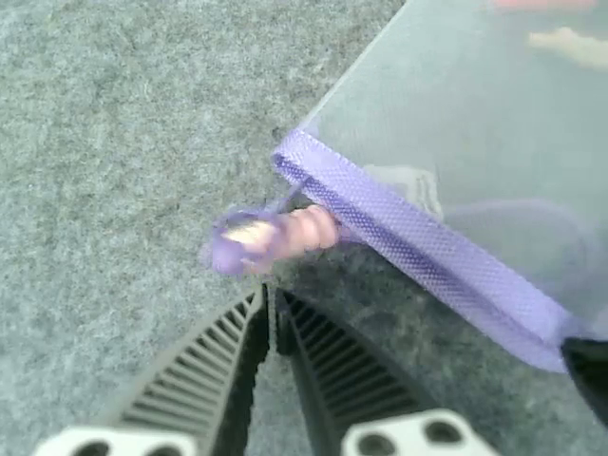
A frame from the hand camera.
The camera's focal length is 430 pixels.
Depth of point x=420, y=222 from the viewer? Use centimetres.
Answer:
From the lens, point x=420, y=222 is about 12.2 cm away.
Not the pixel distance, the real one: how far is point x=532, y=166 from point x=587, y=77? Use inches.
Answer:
The straight-line distance between point x=532, y=166 and point x=587, y=77 is 1.9 in.
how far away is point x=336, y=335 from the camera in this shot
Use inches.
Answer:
Relative to the camera, point x=336, y=335 sits at a depth of 4.1 in.
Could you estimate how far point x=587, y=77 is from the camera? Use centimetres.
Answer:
Measured from the camera, point x=587, y=77 is 17.3 cm away.
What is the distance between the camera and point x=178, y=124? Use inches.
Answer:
From the viewpoint of this photo, point x=178, y=124 is 6.9 in away.
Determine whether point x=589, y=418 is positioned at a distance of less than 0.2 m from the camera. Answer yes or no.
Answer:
yes
